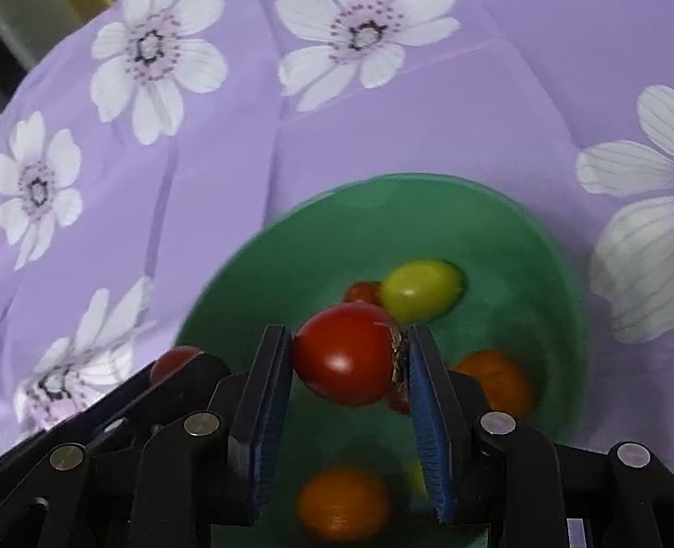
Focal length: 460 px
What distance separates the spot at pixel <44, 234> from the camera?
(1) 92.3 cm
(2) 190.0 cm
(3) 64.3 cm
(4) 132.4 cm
3

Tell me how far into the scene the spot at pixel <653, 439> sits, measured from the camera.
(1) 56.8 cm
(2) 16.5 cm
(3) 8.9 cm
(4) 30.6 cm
2

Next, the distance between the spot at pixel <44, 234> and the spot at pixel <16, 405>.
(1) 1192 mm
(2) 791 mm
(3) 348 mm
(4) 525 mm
3

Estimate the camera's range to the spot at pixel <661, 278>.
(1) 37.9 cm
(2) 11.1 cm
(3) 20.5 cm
3

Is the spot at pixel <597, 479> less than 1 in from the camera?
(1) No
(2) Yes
1

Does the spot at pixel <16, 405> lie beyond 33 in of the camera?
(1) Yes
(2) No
2

